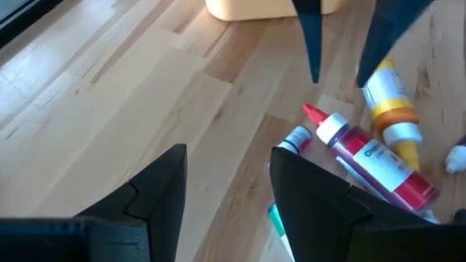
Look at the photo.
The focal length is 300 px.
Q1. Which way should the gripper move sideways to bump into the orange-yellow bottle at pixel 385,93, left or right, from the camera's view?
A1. Right.

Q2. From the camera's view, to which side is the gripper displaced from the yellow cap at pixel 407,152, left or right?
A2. Left.

